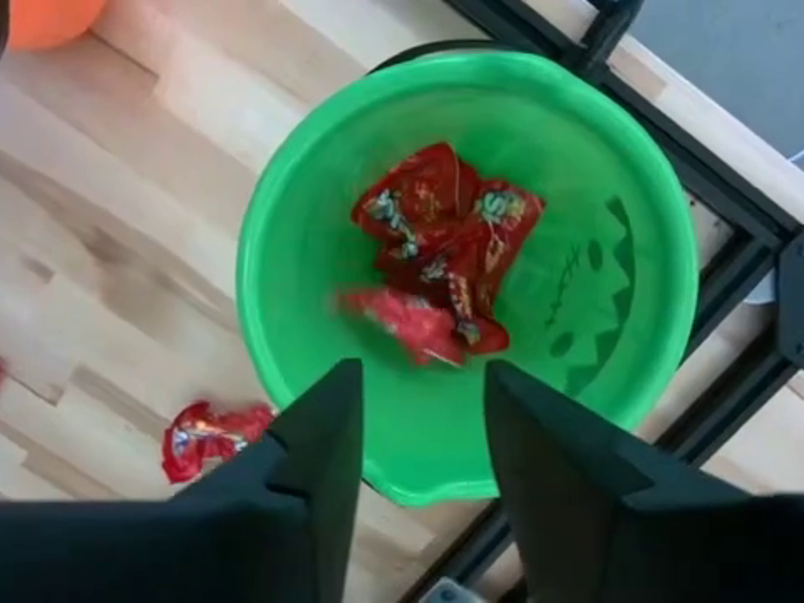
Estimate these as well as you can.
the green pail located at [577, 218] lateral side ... right
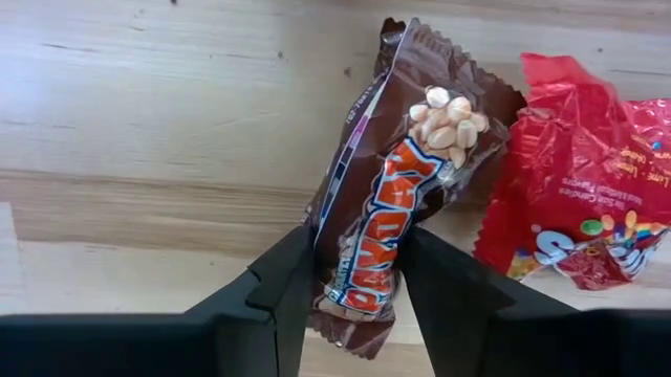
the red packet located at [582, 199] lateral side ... right
